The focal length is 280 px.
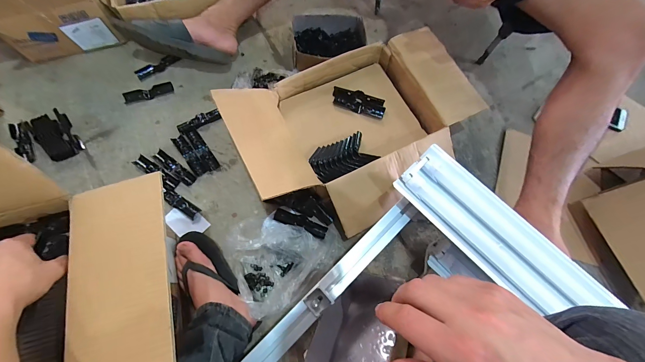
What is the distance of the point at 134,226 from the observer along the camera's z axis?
0.380m

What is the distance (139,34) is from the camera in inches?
28.30

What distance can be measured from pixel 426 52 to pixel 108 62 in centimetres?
89.0

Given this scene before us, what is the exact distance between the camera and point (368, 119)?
0.692m

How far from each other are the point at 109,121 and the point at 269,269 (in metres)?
0.592

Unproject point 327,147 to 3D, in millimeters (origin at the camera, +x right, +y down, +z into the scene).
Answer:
(12, -75, 627)

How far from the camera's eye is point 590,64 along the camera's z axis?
1.765ft

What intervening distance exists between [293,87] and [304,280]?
0.455 metres

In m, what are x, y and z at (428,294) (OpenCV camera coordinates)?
(0.079, 0.084, 0.207)

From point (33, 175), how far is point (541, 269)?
2.571 ft

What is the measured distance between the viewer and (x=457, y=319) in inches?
7.23

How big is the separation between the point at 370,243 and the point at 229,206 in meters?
0.364

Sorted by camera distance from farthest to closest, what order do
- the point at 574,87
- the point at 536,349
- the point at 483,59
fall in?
the point at 483,59 → the point at 574,87 → the point at 536,349

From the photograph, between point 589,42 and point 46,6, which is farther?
point 46,6

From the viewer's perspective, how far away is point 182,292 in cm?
58.9

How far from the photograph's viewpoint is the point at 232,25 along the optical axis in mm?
780

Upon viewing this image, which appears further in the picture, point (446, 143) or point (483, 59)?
point (483, 59)

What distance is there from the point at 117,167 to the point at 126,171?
0.029 metres

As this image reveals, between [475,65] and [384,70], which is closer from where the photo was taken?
[384,70]

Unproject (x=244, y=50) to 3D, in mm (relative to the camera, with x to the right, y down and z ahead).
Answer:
(-240, -403, 861)

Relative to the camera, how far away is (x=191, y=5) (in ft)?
2.430

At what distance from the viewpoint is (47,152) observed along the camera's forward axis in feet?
2.295

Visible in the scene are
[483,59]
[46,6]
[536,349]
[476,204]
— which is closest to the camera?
[536,349]
